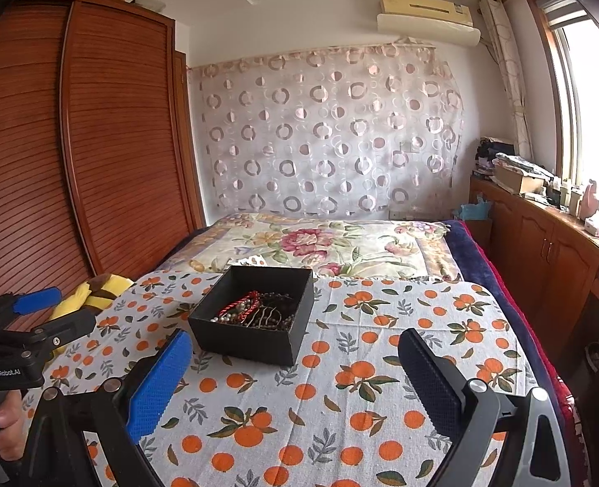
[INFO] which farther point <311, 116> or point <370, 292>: point <311, 116>
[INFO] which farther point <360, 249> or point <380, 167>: point <380, 167>
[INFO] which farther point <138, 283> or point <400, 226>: point <400, 226>
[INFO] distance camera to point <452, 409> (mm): 54
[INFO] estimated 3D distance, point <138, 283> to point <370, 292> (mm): 465
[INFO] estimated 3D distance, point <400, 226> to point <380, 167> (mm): 866
